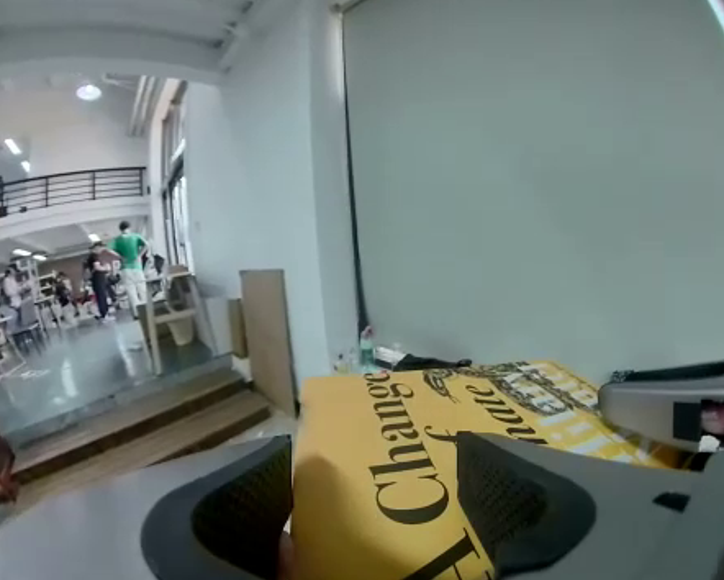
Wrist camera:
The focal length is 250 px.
What distance is there between the surface at column 461, row 94 and the surface at column 174, row 203? Give it in meters. I get 5.289 m.
What distance is there between the surface at column 172, row 230 and the cover at column 402, row 466? Give it in meters. I get 5.957 m.
What distance is there between the surface at column 441, row 380 and the surface at column 575, row 243? Give it in meters. I get 0.892 m.
What distance is there between the surface at column 595, row 367 and the surface at column 292, row 136? Give it in meters. I get 1.702 m.
What distance is the cover at column 402, row 466 from the camera at? Give it in meters. Looks like 0.089 m.
Need depth of the surface at column 595, row 367 from the camera. Give it in meters. Roughly 0.663 m from the viewpoint.
From where this photo was taken, how far away is the surface at column 174, row 203? Give it in meters. Close to 4.136 m.
What's the distance to the surface at column 292, row 136 from the camera position? Give it in meters. Roughly 1.187 m from the viewpoint.
